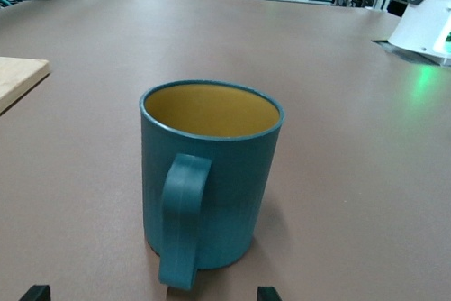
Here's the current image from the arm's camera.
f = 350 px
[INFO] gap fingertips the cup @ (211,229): 1.9 in
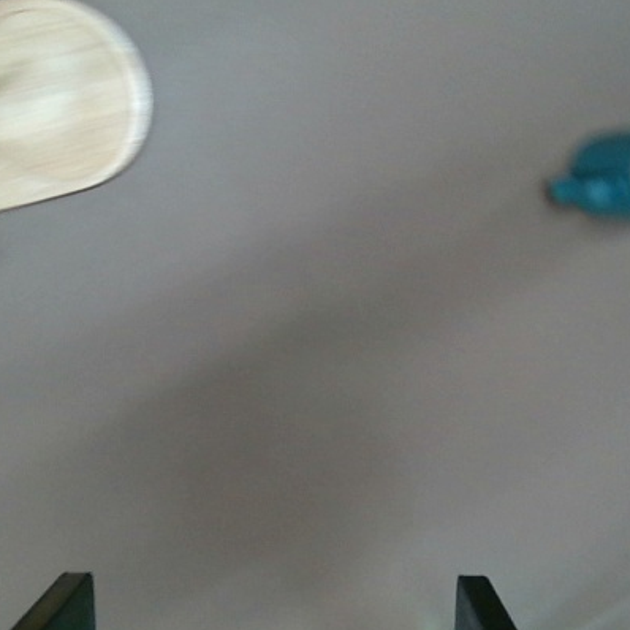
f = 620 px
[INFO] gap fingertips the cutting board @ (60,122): 16.5 in
